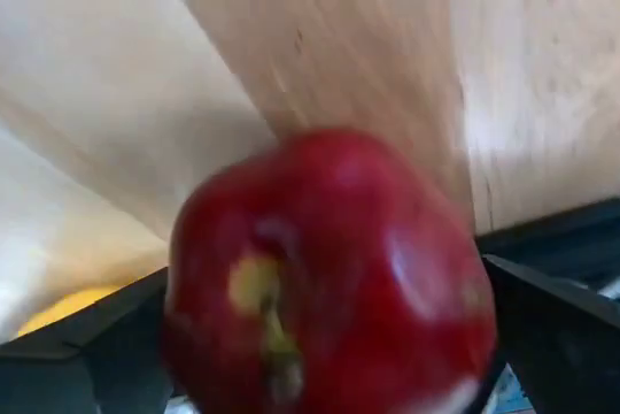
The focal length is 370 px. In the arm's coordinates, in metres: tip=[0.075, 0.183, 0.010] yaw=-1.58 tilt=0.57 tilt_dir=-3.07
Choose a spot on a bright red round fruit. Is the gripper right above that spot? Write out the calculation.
Bright red round fruit: at (326, 276)
Where the gripper would land: (339, 214)
Error right in the image ≈ -0.008 m
Error up in the image ≈ 0.038 m (measured in the arm's xy plane; from this camera angle, the point appears below the landing spot)
Image right, in the arm's axes = (cos(yaw), sin(yaw)) = (cos(-1.58), sin(-1.58)) = (-0.009, -1.000)
Image up, in the arm's axes = (-sin(yaw), cos(yaw)) = (1.000, -0.009)
Move = error right * image right + error up * image up = -0.008 * (-0.009, -1.000) + 0.038 * (1.000, -0.009) = (0.038, 0.008) m
Target = tip + move = (0.075, 0.183) + (0.038, 0.008) = (0.113, 0.191) m
Length of the move = sqrt(0.038^2 + 0.008^2) = 0.039 m
Lined up (within 0.02 m)? 0.039 >= 0.02, so no
